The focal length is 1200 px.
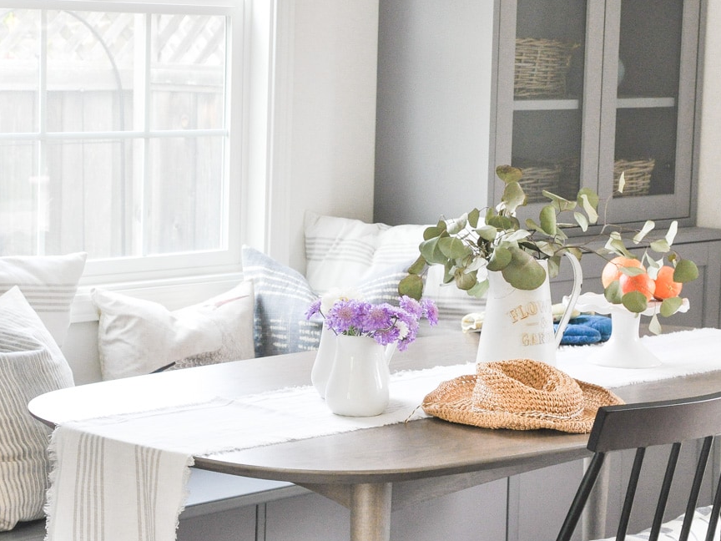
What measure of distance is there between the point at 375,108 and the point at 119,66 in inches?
33.3

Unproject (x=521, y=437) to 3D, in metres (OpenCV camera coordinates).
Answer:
(0.25, 0.26, 1.88)

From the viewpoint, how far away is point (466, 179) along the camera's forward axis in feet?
11.1

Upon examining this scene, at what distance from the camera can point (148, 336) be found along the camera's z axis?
2.93m

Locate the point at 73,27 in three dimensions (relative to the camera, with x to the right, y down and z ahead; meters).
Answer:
(-0.73, -0.61, 3.01)

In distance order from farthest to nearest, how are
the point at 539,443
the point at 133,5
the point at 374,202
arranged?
the point at 374,202 > the point at 133,5 > the point at 539,443

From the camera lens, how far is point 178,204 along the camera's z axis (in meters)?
3.26

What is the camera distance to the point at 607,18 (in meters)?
3.49

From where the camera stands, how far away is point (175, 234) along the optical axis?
3.27m

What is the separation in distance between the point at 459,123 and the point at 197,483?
1.34 meters

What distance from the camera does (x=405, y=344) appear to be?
1976 mm

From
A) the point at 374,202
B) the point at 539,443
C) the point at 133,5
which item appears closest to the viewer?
the point at 539,443

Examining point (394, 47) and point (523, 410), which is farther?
point (394, 47)

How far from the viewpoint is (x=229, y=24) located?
330 centimetres

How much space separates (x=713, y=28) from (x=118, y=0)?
1850 millimetres

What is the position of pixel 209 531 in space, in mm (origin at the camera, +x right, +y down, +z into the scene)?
(-315, 545, 2505)

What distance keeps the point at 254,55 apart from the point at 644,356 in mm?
1473

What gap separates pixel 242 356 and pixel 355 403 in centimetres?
113

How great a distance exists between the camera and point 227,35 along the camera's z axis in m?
3.30

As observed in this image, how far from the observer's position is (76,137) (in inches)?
119

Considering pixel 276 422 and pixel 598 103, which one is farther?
pixel 598 103

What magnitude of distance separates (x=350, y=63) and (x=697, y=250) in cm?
119

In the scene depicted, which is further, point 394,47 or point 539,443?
point 394,47
